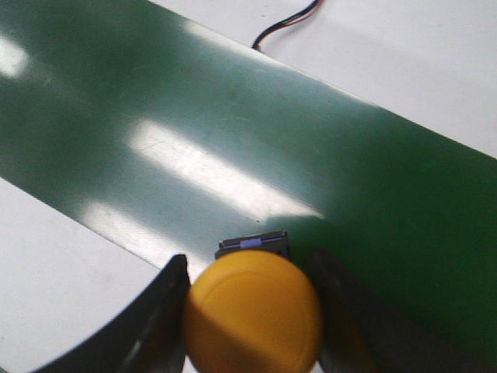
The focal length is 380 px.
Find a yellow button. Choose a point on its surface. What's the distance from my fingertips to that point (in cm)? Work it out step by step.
Where the fingertips would meet: at (253, 282), depth ≈ 11.7 cm
Yellow button: at (252, 318), depth ≈ 9.2 cm
Forward = object depth - fingertip depth = 9.2 - 11.7 = -2.5 cm
Right of the fingertips ≈ 0.0 cm
Down from the fingertips ≈ 0.2 cm
Total distance = sqrt(forward^2 + right^2 + down^2) = sqrt((-2.5)^2 + 0.0^2 + 0.2^2) = 2.5 cm
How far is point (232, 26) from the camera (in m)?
0.310
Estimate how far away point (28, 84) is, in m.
0.247
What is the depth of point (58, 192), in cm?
23.9
